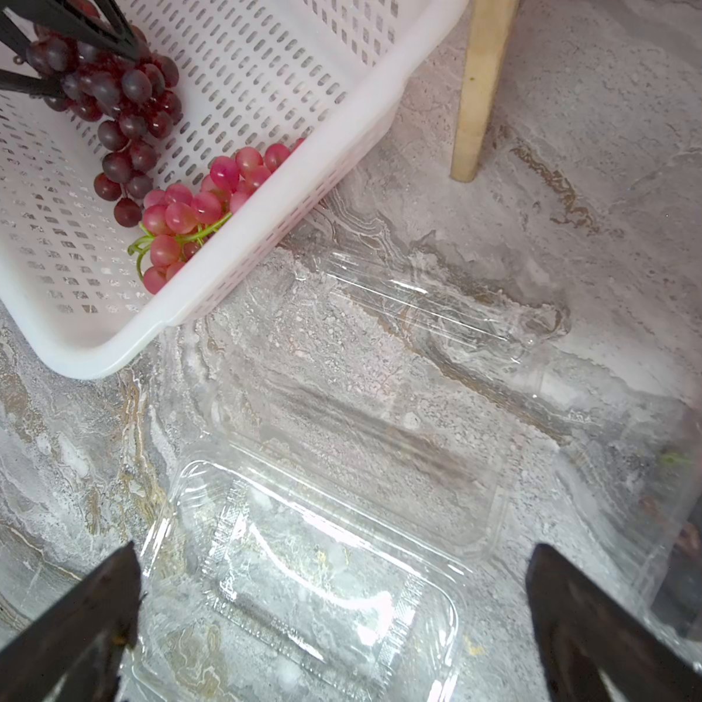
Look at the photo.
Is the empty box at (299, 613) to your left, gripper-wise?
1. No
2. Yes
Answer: 2
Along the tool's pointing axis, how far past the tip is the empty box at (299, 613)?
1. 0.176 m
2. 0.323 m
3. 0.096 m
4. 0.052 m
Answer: 3
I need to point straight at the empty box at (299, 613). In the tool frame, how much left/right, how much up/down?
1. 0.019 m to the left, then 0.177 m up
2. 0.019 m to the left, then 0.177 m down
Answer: 2
